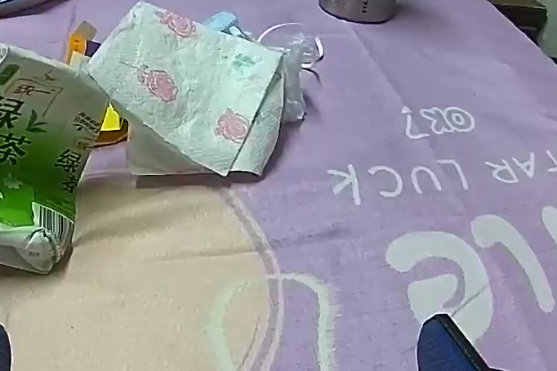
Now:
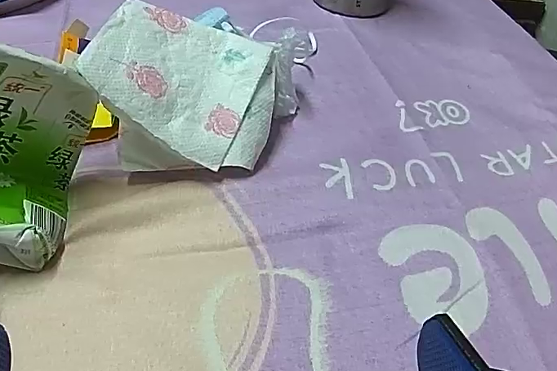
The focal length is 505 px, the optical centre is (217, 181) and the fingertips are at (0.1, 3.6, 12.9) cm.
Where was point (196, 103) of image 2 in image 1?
[205, 107]
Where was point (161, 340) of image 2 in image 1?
[170, 343]
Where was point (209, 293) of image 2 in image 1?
[217, 298]
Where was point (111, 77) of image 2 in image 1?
[122, 80]
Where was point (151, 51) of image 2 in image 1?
[161, 55]
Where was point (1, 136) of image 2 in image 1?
[10, 138]
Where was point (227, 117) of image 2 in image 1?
[236, 121]
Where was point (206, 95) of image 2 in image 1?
[215, 99]
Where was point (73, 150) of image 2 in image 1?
[81, 153]
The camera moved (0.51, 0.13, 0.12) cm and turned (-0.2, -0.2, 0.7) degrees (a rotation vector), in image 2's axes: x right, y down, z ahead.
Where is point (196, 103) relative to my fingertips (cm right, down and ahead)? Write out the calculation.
Same point in image 1: (205, 107)
Lens distortion: small
With the camera's turn undone = (205, 107) rotated by (0.2, 0.2, -0.7) degrees = (206, 105)
Disparity in x = 206 - 196 = 10 px
Pixels from centre = 206 - 217 = -11 px
Depth = (focal length × move right - pixels from centre × move ahead) / disparity = (505 × 0.51 - (-11) × 0.12) / 10 = (257.55 - (-1.32)) / 10 = 258.87 / 10 = 25.9 cm
Right of the camera = (x - centre x) × depth / focal length = (196 - 217) × 25.9 / 505 = -1.1 cm
Down from the camera = (y - centre y) × depth / focal length = (103 - 181) × 25.9 / 505 = -4.0 cm
From the fingertips = (right, down, depth) - fingertips = (-1.1, -4.0, 25.9) - (0.1, 3.6, 12.9) = (-1.2, -7.6, 13.0) cm
Would the fingertips close on that exact spot? no
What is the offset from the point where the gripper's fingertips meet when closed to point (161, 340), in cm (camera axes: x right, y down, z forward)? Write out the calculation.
Same point in image 1: (170, 343)
Lens distortion: small
With the camera's turn undone = (170, 343) rotated by (0.2, 0.2, -0.7) degrees = (174, 342)
Disparity in x = 174 - 161 = 13 px
Pixels from centre = 174 - 217 = -43 px
Depth = (focal length × move right - pixels from centre × move ahead) / disparity = (505 × 0.51 - (-43) × 0.12) / 13 = (257.55 - (-5.16)) / 13 = 262.71 / 13 = 20.2 cm
Right of the camera ≈ -2.3 cm
Down from the camera ≈ 6.6 cm
From the fingertips = (right, down, depth) - fingertips = (-2.3, 6.6, 20.2) - (0.1, 3.6, 12.9) = (-2.4, 3.0, 7.3) cm
Would the fingertips close on that exact spot? no
